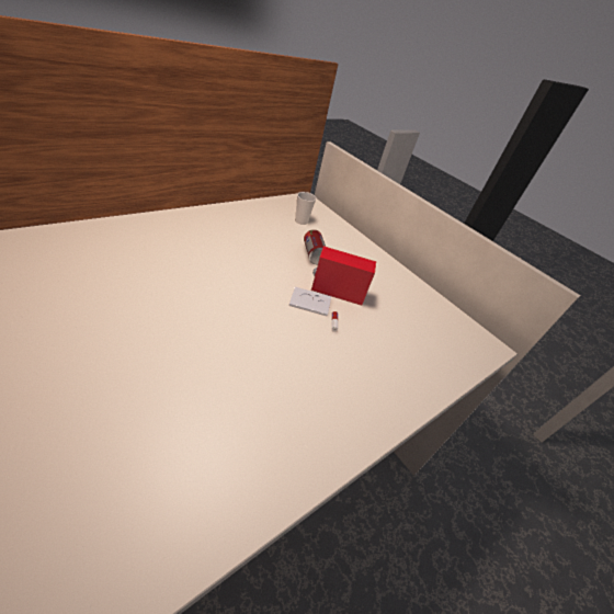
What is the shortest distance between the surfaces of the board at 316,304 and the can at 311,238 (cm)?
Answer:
About 14.5 centimetres.
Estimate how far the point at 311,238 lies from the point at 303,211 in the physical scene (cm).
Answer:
About 19.0 centimetres.
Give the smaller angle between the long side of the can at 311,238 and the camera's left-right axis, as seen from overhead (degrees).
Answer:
About 80°.
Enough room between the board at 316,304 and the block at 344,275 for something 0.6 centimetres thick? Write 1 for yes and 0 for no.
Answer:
1
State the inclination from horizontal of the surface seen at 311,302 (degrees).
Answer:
About 4°.
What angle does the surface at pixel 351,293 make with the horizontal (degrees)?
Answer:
About 90°.
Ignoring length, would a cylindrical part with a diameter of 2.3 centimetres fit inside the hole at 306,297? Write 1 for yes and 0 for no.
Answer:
1
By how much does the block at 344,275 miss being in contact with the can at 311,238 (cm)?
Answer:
About 7.3 centimetres.
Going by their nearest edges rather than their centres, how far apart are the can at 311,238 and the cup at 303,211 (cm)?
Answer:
About 13.3 centimetres.
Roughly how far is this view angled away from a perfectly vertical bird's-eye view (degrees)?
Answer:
About 50°.
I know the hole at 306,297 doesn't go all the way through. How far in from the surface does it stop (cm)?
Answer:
About 0.3 centimetres.
